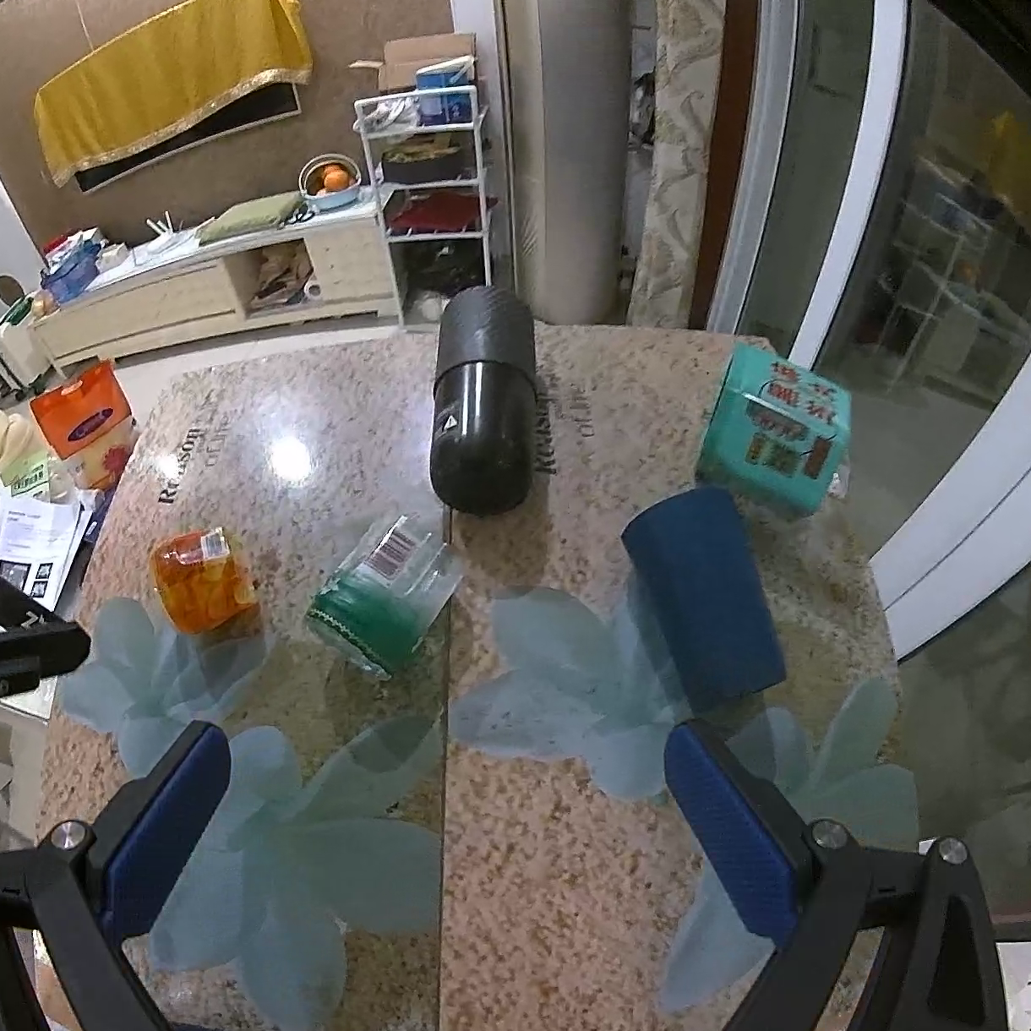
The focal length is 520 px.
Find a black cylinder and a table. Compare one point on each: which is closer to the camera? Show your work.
Black cylinder: at (485, 411), depth ≈ 31.8 cm
Table: at (531, 888), depth ≈ 24.7 cm
Comparison: 24.7 < 31.8
Closer: table
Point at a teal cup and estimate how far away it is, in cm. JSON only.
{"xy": [772, 428], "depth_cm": 27.3}
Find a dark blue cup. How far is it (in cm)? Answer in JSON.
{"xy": [705, 584], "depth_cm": 25.7}
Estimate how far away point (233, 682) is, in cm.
32.3
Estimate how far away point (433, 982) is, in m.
0.225
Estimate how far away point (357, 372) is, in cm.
45.4
